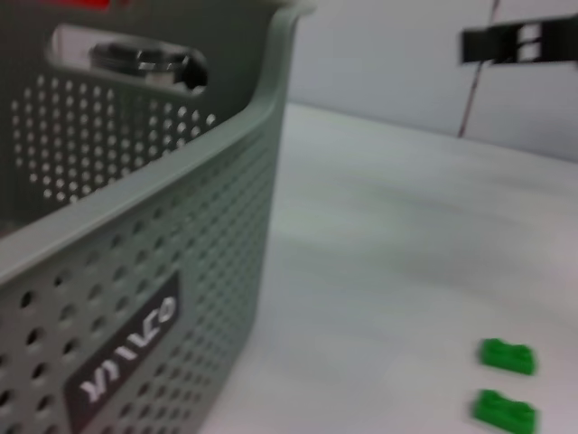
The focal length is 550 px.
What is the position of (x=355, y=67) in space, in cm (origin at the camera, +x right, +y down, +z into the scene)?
(10.5, -22.5, 80.8)

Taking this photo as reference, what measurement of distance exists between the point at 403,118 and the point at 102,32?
55.6cm

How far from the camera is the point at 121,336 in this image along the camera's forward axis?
0.160 m

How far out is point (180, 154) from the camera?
6.54 inches

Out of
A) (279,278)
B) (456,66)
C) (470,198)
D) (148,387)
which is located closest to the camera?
(148,387)

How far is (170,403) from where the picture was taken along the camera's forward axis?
20.9 cm

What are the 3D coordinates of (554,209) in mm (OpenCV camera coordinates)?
(287, -12, 588)

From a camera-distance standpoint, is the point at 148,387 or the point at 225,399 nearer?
the point at 148,387

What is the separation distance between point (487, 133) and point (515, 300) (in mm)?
422

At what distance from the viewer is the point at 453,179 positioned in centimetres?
63.4

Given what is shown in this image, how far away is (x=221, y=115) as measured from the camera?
1.077 feet

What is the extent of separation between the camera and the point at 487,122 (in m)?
0.773

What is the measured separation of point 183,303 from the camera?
19.8 centimetres

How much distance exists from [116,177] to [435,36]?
0.545 metres

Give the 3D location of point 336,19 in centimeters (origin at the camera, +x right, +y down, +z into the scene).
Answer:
(7.6, -28.8, 79.2)

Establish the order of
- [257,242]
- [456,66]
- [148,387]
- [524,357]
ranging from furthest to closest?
[456,66]
[524,357]
[257,242]
[148,387]

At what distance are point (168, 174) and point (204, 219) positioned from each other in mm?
50

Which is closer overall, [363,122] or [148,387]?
[148,387]

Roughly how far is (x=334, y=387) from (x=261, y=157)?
14.0cm

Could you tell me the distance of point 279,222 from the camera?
0.483 metres

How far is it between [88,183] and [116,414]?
0.791 feet

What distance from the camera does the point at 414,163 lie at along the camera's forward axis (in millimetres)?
670

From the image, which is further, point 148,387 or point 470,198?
point 470,198
